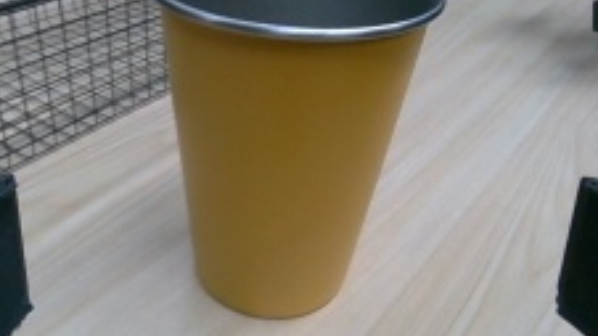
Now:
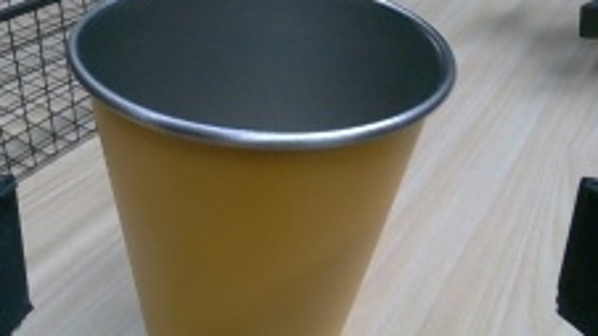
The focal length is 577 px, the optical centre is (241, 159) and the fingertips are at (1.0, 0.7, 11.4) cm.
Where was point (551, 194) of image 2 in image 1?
[556, 164]
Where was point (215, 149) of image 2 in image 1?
[257, 42]
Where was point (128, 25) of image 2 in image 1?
out of view
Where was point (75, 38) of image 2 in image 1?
out of view
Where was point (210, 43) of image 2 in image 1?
out of view
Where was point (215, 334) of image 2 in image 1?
[248, 221]
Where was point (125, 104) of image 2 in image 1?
[189, 10]
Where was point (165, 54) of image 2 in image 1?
[215, 5]
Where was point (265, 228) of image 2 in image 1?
[295, 115]
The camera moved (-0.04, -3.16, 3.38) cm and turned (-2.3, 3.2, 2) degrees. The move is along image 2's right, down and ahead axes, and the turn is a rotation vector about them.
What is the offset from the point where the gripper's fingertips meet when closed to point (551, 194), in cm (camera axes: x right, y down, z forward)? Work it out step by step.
Match in image 1: (556, 164)
Lens distortion: small
Without the rotation = (556, 164) rotated by (2.3, -3.2, -2) degrees = (515, 131)
Disparity in y = 131 - 194 = -63 px
Pixels from centre = 131 - 159 = -28 px
Depth = (focal length * move down - pixels from centre * move ahead) / disparity = (577 * (-3.16) - (-28) * 3.38) / (-63) = (-1823.32 - (-94.64)) / (-63) = -1728.68 / (-63) = 27.4 cm
Right of the camera = (x - centre x) * depth / focal length = (551 - 241) * 27.4 / 577 = 14.7 cm
Down from the camera = (y - centre y) * depth / focal length = (194 - 159) * 27.4 / 577 = 1.7 cm
From the fingertips = (right, down, depth) - fingertips = (14.7, 1.7, 27.4) - (1.0, 0.7, 11.4) = (13.7, 1.0, 16.0) cm
If I closed now, would that point be between the fingertips? no
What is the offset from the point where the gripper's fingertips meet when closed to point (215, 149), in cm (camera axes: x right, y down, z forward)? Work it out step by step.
Match in image 1: (257, 42)
Lens distortion: small
Without the rotation = (257, 42) rotated by (2.3, -3.2, -2) degrees = (220, 18)
Disparity in y = 18 - 149 = -131 px
Pixels from centre = 18 - 159 = -141 px
Depth = (focal length * move down - pixels from centre * move ahead) / disparity = (577 * (-3.16) - (-141) * 3.38) / (-131) = (-1823.32 - (-476.58)) / (-131) = -1346.74 / (-131) = 10.3 cm
Right of the camera = (x - centre x) * depth / focal length = (215 - 241) * 10.3 / 577 = -0.5 cm
Down from the camera = (y - centre y) * depth / focal length = (149 - 159) * 10.3 / 577 = -0.2 cm
From the fingertips = (right, down, depth) - fingertips = (-0.5, -0.2, 10.3) - (1.0, 0.7, 11.4) = (-1.5, -0.9, -1.1) cm
If I closed now, would that point be between the fingertips? maybe
